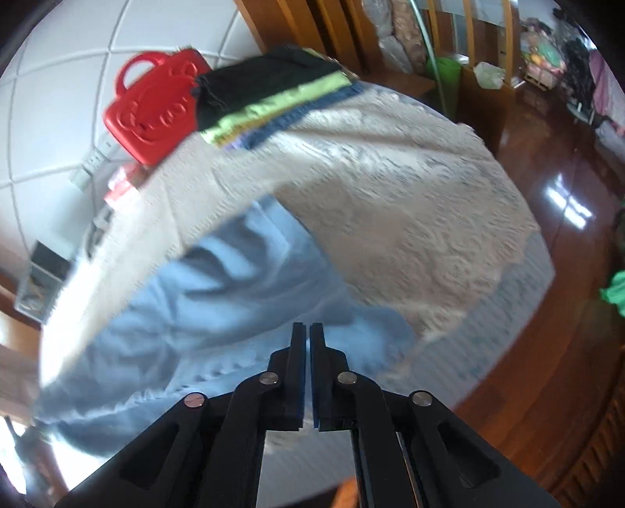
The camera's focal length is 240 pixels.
Operator: The red plastic case near (152, 110) — depth?
Robot: 15.5 inches.
Operator: The table near (410, 195) — depth?
Robot: 9.6 inches.
Operator: The spot at (473, 259) — depth?
Robot: 7.5 inches.
Operator: The spot at (309, 96) — depth?
Robot: 13.3 inches.
Operator: The spot at (134, 99) — depth?
Robot: 13.6 inches.
Operator: The spot at (425, 458) — depth?
Robot: 1.7 inches.
